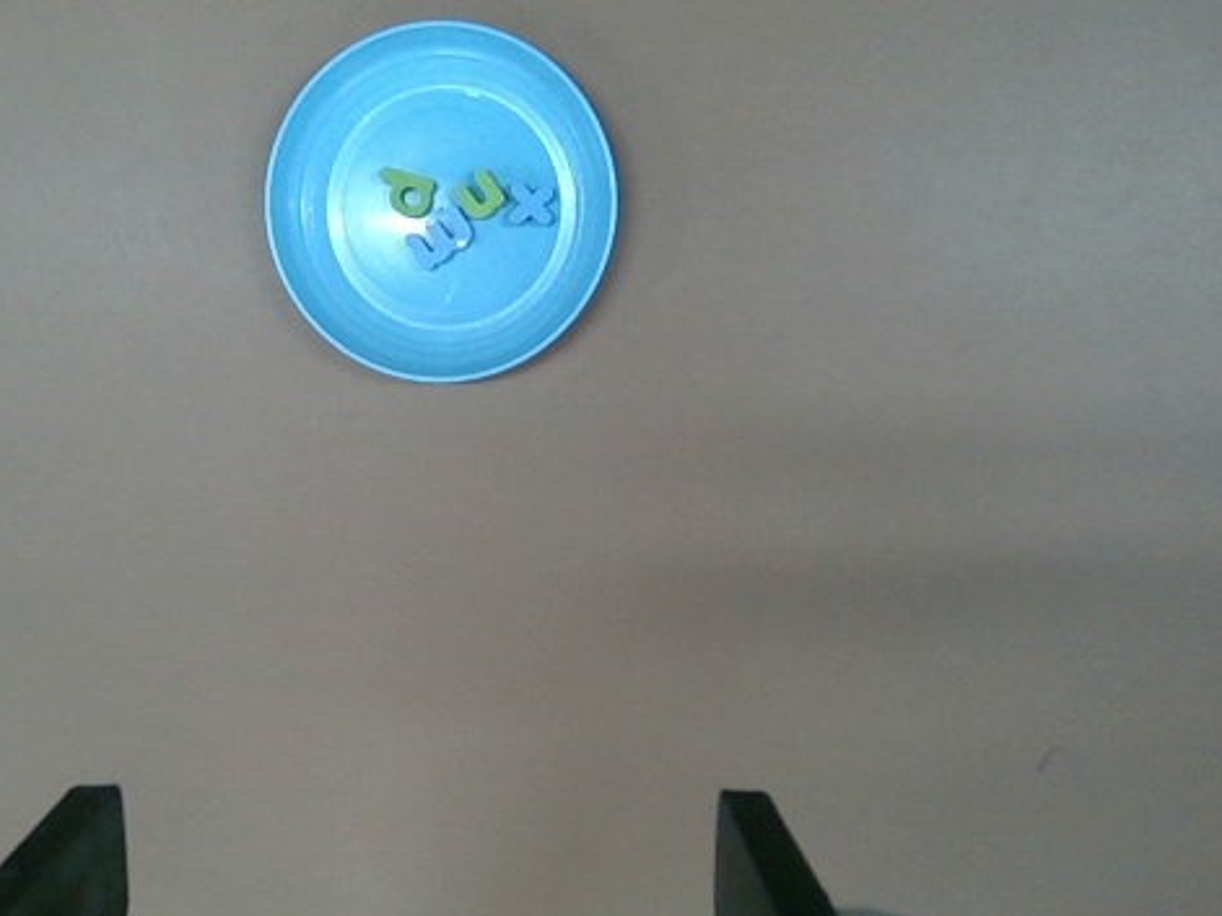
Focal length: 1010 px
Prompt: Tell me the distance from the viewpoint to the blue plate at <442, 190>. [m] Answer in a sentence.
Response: The blue plate at <442, 190> is at a depth of 0.584m.

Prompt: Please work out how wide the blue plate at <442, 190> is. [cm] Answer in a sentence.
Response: The true width of the blue plate at <442, 190> is 19.9cm.

